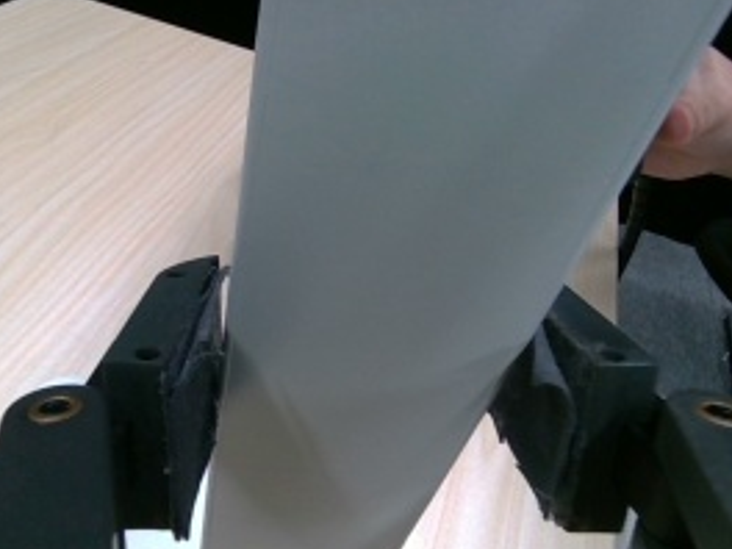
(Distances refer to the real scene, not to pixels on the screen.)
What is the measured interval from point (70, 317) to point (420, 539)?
8.29 inches

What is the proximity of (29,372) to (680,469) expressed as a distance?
0.29 m

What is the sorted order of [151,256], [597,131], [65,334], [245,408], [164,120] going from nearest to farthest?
1. [597,131]
2. [245,408]
3. [65,334]
4. [151,256]
5. [164,120]

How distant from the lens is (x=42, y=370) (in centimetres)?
28.5

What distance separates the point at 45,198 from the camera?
1.221 ft

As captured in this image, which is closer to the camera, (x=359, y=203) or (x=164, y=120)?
(x=359, y=203)

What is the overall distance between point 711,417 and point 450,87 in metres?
0.05

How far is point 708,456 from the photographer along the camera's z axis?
6.5 cm

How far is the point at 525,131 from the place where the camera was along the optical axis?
0.209 ft

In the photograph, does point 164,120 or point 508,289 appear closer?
point 508,289

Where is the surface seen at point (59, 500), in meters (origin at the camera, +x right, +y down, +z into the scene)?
(-0.029, 0.021, 0.054)

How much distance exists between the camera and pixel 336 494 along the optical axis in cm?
9.6

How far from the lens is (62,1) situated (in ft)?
1.90

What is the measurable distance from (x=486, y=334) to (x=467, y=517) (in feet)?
0.76

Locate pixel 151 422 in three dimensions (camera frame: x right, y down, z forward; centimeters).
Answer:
(-2.7, 1.8, 7.2)

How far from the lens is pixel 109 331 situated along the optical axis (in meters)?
0.31

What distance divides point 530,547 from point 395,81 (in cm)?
27.0

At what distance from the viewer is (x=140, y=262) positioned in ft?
1.15

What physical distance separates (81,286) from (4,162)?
13.7 centimetres

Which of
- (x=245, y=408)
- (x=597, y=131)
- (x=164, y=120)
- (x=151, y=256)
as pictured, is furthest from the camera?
(x=164, y=120)

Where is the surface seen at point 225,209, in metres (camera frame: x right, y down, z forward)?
(-0.096, -0.044, 0.403)

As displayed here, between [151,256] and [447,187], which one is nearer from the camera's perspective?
[447,187]

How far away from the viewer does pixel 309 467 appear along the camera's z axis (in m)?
0.09
